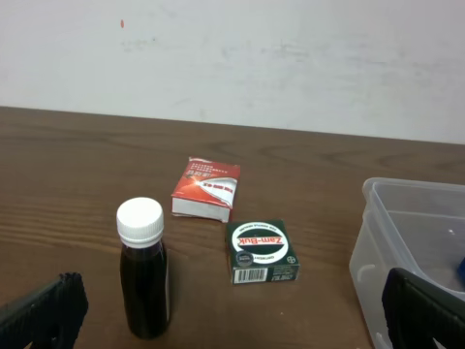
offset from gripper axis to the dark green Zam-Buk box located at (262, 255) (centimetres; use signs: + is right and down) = (+3.3, +12.5)
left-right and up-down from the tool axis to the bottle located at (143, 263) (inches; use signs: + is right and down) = (-2.1, +2.8)
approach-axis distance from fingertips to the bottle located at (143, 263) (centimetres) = 9.0
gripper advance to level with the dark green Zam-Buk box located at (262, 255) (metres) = 0.162
